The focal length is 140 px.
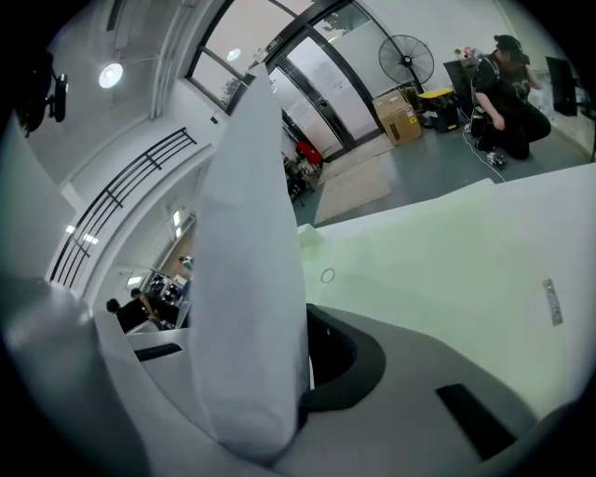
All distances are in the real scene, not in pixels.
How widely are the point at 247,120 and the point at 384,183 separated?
1716 millimetres

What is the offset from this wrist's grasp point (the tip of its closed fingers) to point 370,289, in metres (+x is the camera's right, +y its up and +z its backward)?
(0.090, -0.011, -0.059)

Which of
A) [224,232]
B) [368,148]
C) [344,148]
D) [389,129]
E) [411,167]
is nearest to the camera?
[224,232]

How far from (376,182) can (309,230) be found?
1619mm

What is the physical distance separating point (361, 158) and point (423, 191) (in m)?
1.42

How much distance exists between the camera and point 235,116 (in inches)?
3.18

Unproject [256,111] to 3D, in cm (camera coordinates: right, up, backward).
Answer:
(-3.6, 9.6, -8.2)

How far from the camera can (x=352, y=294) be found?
0.18 meters

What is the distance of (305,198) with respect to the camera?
2582mm

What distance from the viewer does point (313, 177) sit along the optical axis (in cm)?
284.6

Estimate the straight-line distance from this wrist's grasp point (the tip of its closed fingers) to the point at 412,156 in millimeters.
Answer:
2048

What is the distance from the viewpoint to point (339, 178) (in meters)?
2.19

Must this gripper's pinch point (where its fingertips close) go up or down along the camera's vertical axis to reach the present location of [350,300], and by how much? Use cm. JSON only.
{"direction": "down", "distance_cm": 3.0}

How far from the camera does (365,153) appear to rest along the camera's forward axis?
6.960ft

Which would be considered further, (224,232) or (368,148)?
(368,148)

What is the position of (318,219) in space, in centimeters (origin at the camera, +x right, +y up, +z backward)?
(18.6, 25.5, -186.0)

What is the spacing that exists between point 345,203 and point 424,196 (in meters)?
0.87

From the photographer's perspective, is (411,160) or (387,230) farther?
(411,160)

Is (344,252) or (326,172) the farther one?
(326,172)

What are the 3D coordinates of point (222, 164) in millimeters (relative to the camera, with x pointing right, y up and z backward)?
(-55, 49, -79)

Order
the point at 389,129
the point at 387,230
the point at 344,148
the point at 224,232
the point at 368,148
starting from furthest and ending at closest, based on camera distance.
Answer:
the point at 344,148
the point at 368,148
the point at 389,129
the point at 387,230
the point at 224,232

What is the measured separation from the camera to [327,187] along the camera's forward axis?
7.433 feet

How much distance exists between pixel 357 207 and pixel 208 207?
1583 millimetres

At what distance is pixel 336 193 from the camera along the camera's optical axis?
1.97 metres

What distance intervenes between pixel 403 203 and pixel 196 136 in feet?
16.18

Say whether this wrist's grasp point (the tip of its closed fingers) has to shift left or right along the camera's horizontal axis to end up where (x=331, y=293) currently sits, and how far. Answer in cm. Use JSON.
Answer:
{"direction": "right", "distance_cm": 4.7}

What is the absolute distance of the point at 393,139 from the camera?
5.218 ft
